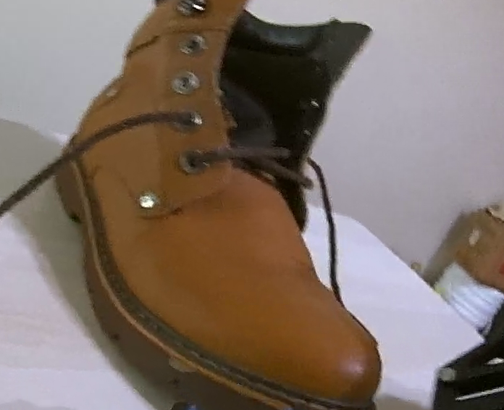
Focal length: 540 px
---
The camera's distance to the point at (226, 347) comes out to 0.22 m.
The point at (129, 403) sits 0.21 m from the camera.
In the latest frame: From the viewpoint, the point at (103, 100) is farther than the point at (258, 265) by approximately 0.07 m.
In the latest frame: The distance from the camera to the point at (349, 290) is 0.47 m.
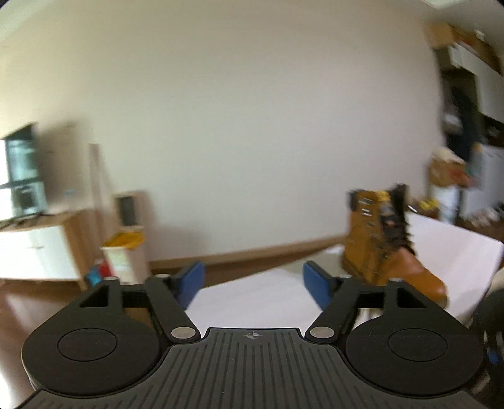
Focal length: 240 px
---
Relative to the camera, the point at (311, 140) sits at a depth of 1.66 m.
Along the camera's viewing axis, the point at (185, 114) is 1.47 m out.
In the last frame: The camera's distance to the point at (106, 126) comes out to 1.38 m.
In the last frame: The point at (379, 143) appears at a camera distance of 1.74 m.
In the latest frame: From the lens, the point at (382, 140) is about 1.74 m away.
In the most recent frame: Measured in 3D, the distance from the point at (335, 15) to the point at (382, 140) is 1.18 m.
